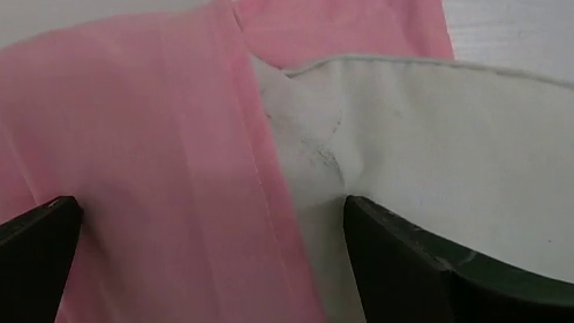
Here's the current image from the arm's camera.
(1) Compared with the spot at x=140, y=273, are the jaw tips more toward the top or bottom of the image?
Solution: top
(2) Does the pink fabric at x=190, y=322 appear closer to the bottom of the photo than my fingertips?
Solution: yes
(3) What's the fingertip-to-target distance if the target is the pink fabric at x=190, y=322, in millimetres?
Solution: 41 millimetres
